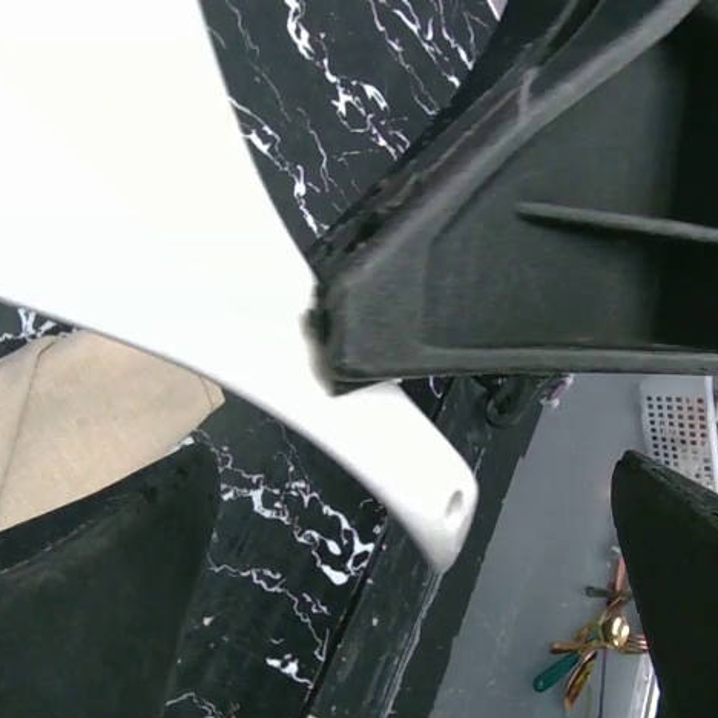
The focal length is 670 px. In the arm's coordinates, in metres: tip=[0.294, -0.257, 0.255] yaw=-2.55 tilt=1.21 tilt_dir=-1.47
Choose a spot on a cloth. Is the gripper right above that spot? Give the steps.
Cloth: at (11, 444)
Where the gripper would land: (25, 446)
Error right in the picture: about -0.007 m
Error up in the picture: about 0.001 m
Picture right, in the arm's axes = (cos(yaw), sin(yaw)) = (cos(-2.55), sin(-2.55)) = (-0.830, -0.558)
Picture up, in the arm's axes = (-sin(yaw), cos(yaw)) = (0.558, -0.830)
Move = error right * picture right + error up * picture up = -0.007 * (-0.830, -0.558) + 0.001 * (0.558, -0.830) = (0.006, 0.003) m
Goal = tip + move = (0.294, -0.257) + (0.006, 0.003) = (0.300, -0.254) m
Length of the move = sqrt(0.006^2 + 0.003^2) = 0.007 m
Lined up (within 0.02 m)? 0.007 < 0.02, so yes
